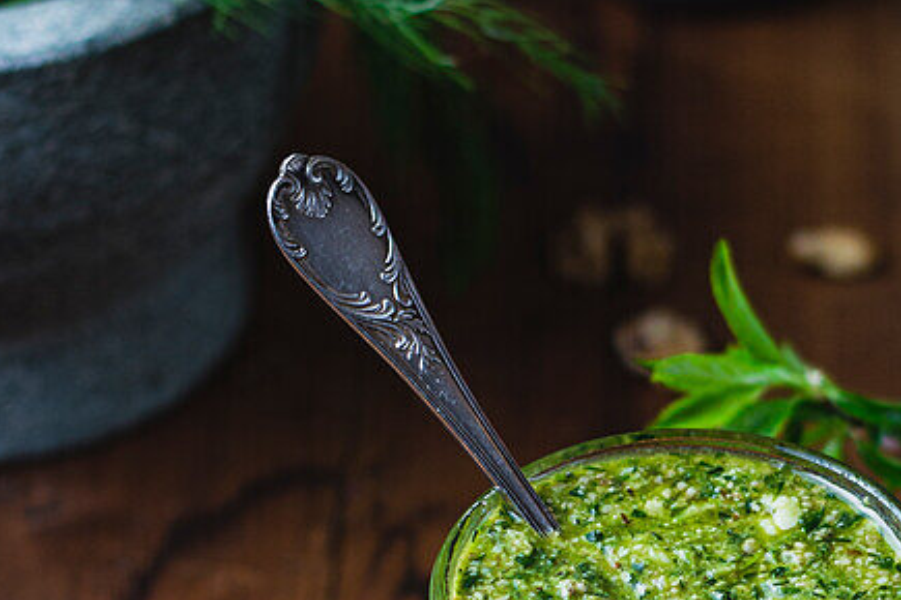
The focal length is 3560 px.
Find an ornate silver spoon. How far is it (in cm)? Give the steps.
Pixel: (386, 305)
Endpoints: (284, 160), (545, 528)
Span in pixels = sqrt((545 - 284)**2 + (528 - 160)**2) = 451 px
True span ~ 6.8 cm
Distance = focal length * true span / span in pixels = 3560 * 6.8 / 451 = 53.7 cm
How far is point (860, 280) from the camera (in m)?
0.799
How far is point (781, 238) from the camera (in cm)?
80.9
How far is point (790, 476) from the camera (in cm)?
55.5
